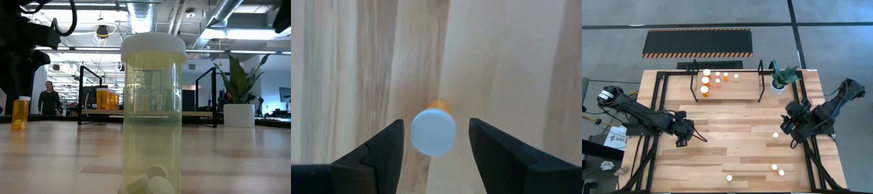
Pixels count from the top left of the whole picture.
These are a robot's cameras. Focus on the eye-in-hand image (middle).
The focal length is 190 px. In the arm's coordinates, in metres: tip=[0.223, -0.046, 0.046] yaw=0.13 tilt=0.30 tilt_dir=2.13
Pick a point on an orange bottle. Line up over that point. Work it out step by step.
Orange bottle: at (433, 131)
Where the gripper would land: (436, 127)
Offset right in the image ≈ -0.001 m
Offset up in the image ≈ -0.002 m
Image right, in the arm's axes = (cos(yaw), sin(yaw)) = (cos(0.13), sin(0.13)) = (0.992, 0.130)
Image up, in the arm's axes = (-sin(yaw), cos(yaw)) = (-0.130, 0.992)
Move = offset right × image right + offset up × image up = -0.001 × (0.992, 0.130) + (-0.002) × (-0.130, 0.992) = (-0.001, -0.002) m
New position = tip + move = (0.223, -0.046) + (-0.001, -0.002) = (0.222, -0.048) m
Length of the move = √((-0.001)² + (-0.002)²) = 0.002 m
Lined up before the move (within 0.02 m)? 0.002 < 0.02, so yes
